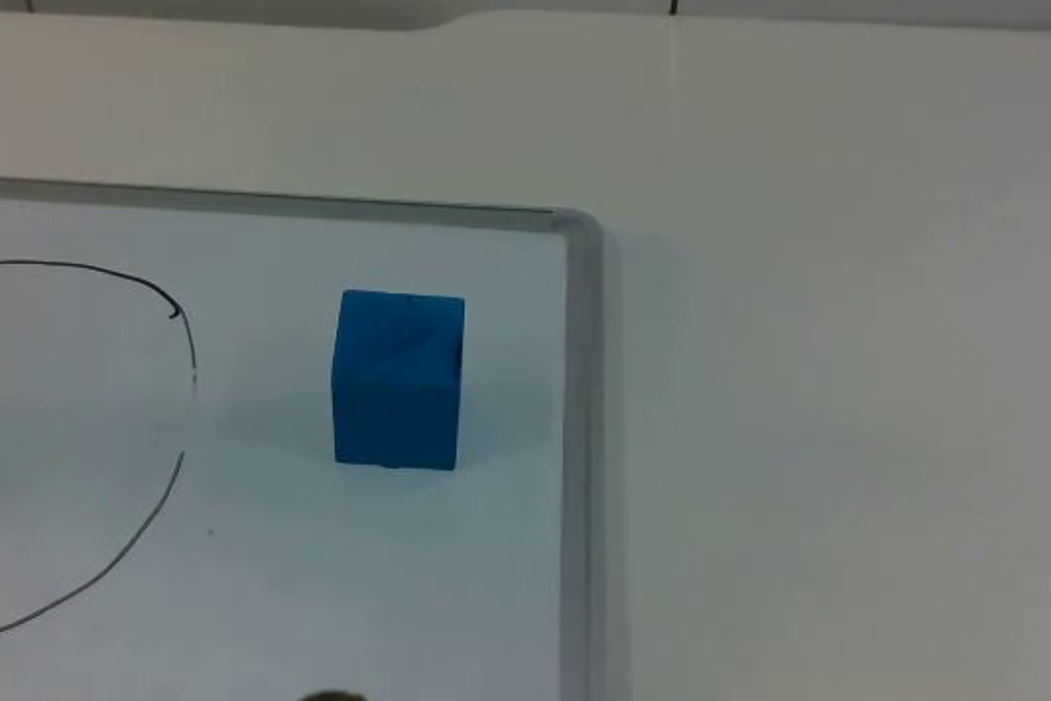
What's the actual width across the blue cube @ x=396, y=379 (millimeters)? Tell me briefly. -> Side to side, the width of the blue cube @ x=396, y=379 is about 49 millimeters.
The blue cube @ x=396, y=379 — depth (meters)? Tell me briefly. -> The distance between the lens and the blue cube @ x=396, y=379 is 0.443 meters.
